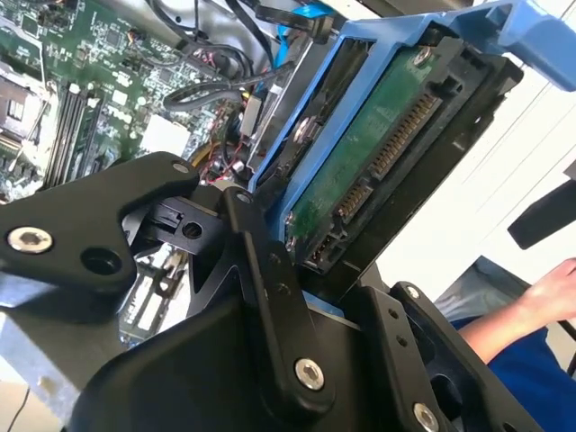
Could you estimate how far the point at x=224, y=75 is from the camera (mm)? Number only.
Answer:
395
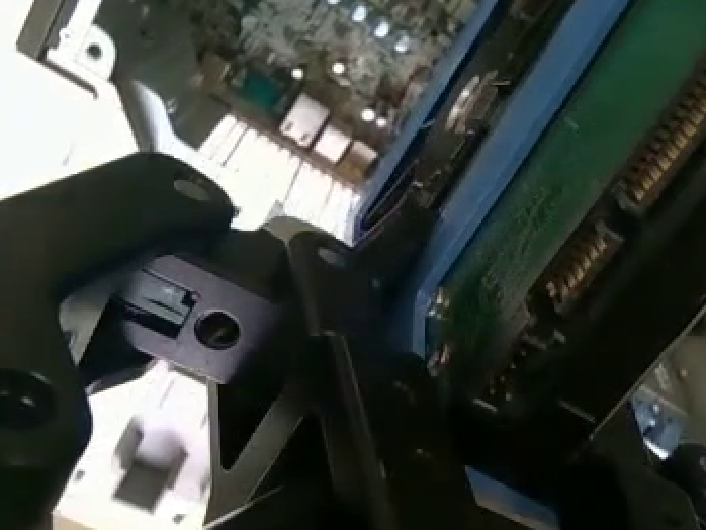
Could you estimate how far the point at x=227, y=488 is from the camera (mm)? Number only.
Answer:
106
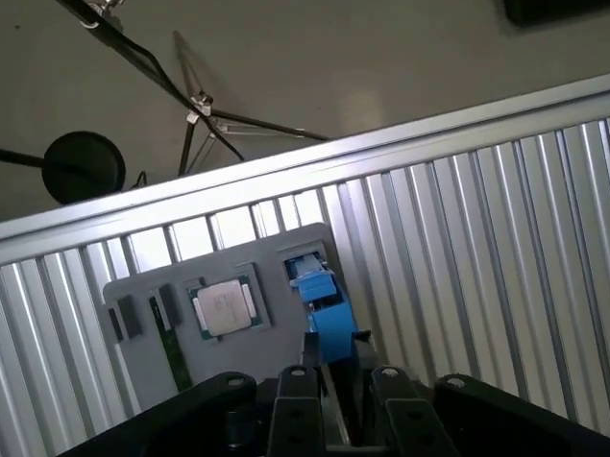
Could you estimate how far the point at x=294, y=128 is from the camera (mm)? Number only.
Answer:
1151
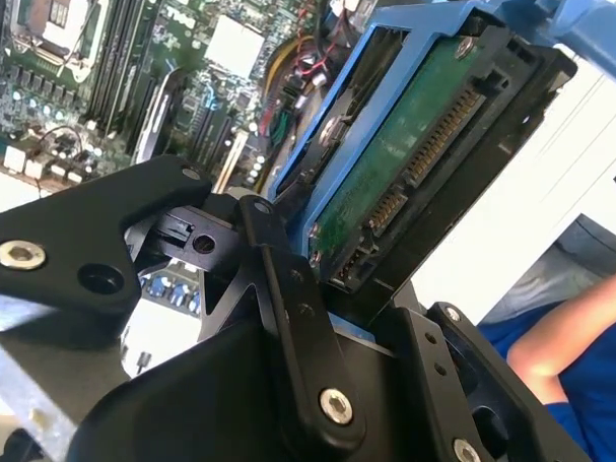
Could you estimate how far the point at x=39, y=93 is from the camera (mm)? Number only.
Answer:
418
